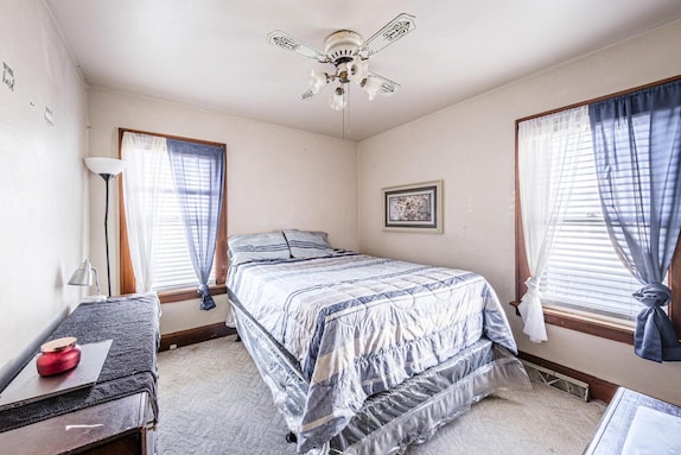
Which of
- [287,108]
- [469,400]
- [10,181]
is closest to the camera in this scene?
[10,181]

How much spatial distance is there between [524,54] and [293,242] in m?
2.82

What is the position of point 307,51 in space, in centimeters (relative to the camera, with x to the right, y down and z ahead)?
(-21, -113, 174)

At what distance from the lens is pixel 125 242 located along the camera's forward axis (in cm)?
265

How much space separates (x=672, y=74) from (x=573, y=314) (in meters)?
1.76

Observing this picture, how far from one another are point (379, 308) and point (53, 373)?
4.69ft

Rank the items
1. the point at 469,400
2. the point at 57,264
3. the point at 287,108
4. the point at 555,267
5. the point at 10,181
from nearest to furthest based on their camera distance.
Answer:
the point at 10,181
the point at 57,264
the point at 469,400
the point at 555,267
the point at 287,108

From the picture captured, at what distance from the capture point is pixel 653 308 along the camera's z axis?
185 centimetres

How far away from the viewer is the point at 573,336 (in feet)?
7.37

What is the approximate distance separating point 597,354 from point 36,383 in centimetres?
323

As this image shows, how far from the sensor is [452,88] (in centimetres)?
265

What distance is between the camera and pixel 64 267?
1.73m

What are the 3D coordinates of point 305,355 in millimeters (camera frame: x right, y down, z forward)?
(-195, 705, 1517)

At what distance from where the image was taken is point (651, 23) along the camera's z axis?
181 cm

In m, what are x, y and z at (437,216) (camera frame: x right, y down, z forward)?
(1.12, -0.13, 3.23)

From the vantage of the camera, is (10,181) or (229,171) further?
(229,171)

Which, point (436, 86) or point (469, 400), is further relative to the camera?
point (436, 86)

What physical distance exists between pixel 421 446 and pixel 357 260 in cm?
176

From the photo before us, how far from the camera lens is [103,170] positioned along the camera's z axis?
2.23 metres

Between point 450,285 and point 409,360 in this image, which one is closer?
point 409,360

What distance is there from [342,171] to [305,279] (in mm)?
2405

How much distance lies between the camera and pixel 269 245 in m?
3.25

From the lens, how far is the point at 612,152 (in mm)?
2016
